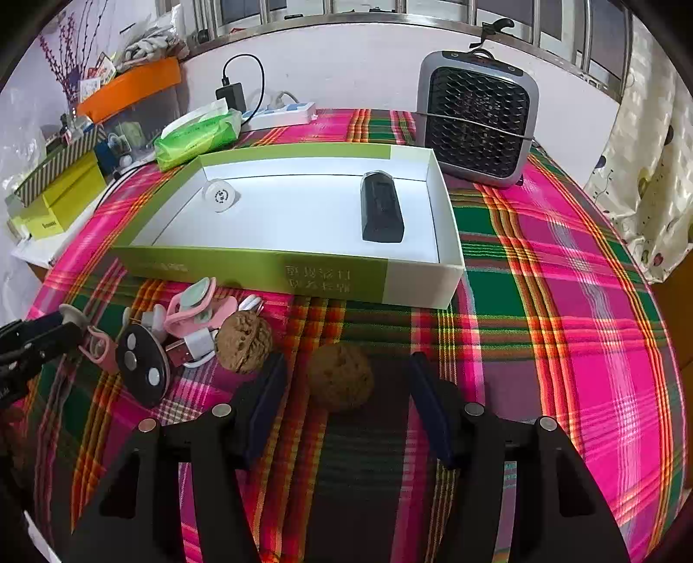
Does sliding the black block @ x=381, y=208 across to the power strip bring it closer to the camera or take it farther from the camera?
Farther.
Keeping the grey fan heater where it is, which way must the green-sided open box @ x=243, y=269 be moved to reach it, right or left?
Right.
To reach the brown walnut, does the black disc need to go left or right, judging by the image?
Right.
Is the brown walnut broader than 5 cm? Answer yes or no.
No.
To bring the black disc to the black block @ x=381, y=208, is the motion to the right or to the left in the image?
Right.
From the pink-and-white gadget @ x=191, y=308, in which camera directions and by how much does the brown walnut @ x=340, y=377 lie? Left/right, up/down, forward/back please.
Right by 8 cm / down by 3 cm / back by 2 cm.
vertically in the picture, does the power strip go down or up to reach the pink-and-white gadget?
Down.
